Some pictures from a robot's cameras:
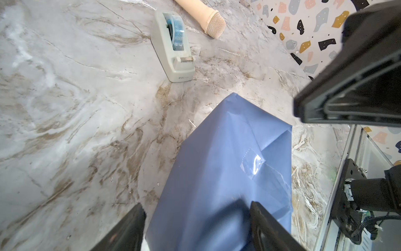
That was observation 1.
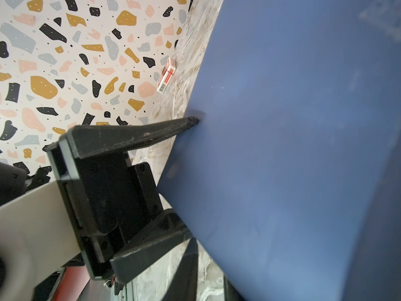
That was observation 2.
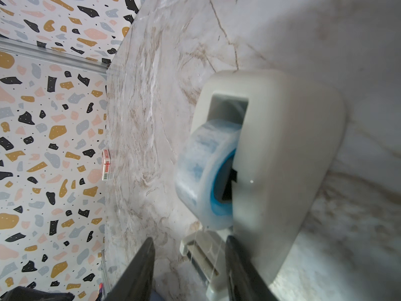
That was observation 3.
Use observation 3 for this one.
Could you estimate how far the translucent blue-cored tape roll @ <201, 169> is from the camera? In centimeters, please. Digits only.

6.8

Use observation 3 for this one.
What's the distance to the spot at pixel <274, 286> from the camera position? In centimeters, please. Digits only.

11.0

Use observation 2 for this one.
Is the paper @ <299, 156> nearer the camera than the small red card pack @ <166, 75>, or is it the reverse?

paper

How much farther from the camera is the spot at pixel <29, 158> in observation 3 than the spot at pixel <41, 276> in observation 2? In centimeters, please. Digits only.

46.6

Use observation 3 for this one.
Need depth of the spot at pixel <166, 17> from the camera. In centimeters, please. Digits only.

23.2

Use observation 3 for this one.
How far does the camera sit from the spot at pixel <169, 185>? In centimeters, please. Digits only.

22.2

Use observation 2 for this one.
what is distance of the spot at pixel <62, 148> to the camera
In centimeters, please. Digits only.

11.9

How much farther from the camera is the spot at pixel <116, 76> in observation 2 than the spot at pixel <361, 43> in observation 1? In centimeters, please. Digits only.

51.1

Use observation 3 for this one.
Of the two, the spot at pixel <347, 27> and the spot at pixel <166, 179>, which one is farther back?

spot at pixel <166, 179>

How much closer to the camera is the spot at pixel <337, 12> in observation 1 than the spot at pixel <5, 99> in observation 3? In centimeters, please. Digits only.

8.0

